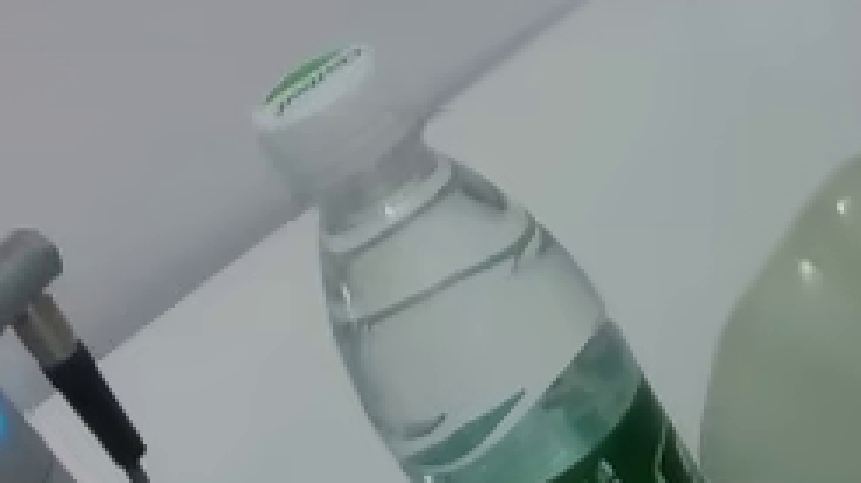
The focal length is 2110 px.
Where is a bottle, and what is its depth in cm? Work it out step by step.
Pixel: (491, 369)
Edge pixels: (399, 464), (609, 324)
Span in pixels = √((609 − 399)² + (464 − 324)²) = 252 px
True span ≈ 5.7 cm
Depth = focal length × true span ÷ span in pixels = 2110 × 5.7 ÷ 252 = 47.7 cm
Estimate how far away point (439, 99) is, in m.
0.92
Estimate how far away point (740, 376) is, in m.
0.53
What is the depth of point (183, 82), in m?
0.87
